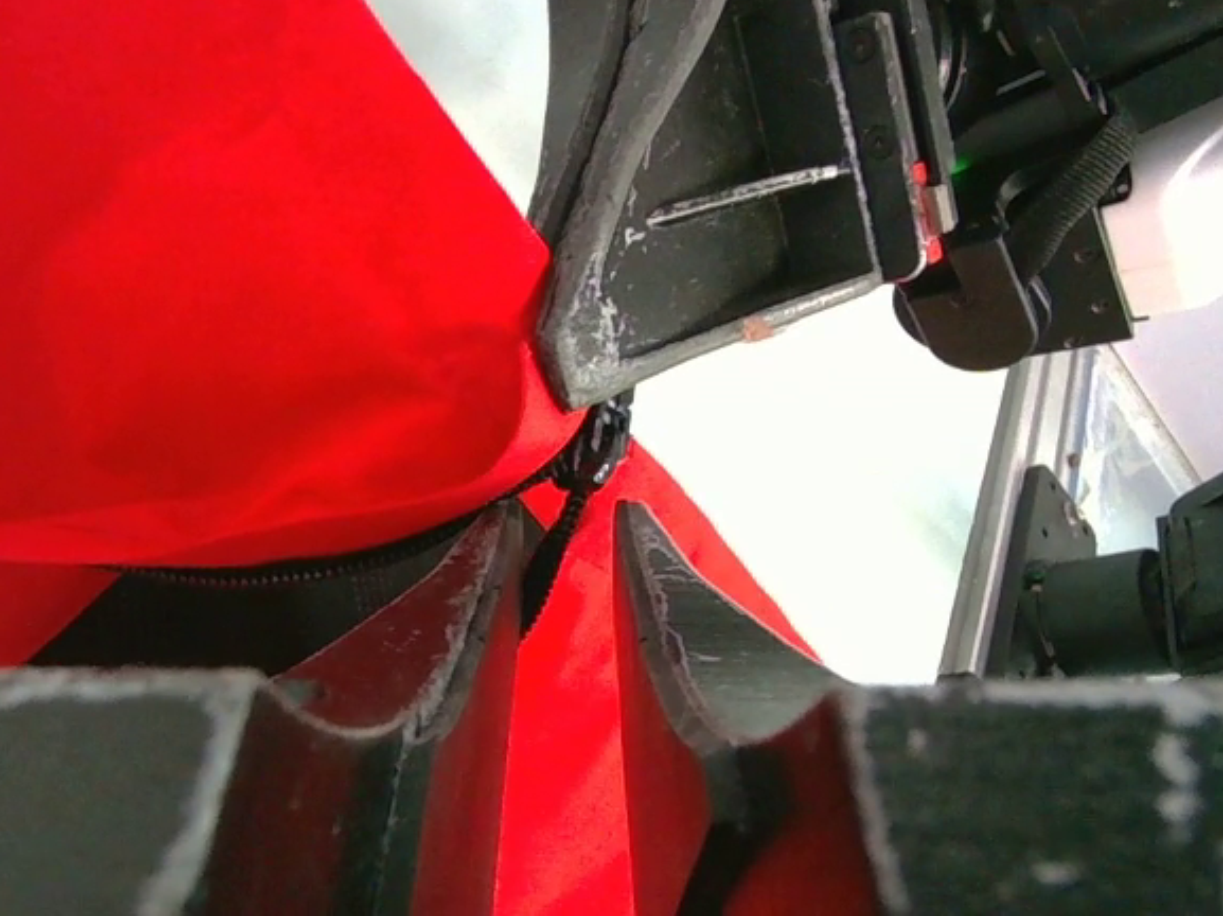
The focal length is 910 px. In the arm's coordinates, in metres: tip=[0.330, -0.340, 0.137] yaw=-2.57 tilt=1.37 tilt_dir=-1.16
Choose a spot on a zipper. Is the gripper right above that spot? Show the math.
Zipper: at (586, 461)
Where the gripper would land: (290, 629)
Error right in the image ≈ 0.003 m
Error up in the image ≈ 0.010 m
Image right, in the arm's axes = (cos(yaw), sin(yaw)) = (cos(-2.57), sin(-2.57)) = (-0.841, -0.541)
Image up, in the arm's axes = (-sin(yaw), cos(yaw)) = (0.541, -0.841)
Move = error right × image right + error up × image up = 0.003 × (-0.841, -0.541) + 0.010 × (0.541, -0.841) = (0.003, -0.010) m
Target = tip + move = (0.330, -0.340) + (0.003, -0.010) = (0.333, -0.350) m
Distance to move = √(0.003² + (-0.010)²) = 0.010 m
Lined up (within 0.02 m)? 0.010 < 0.02, so yes
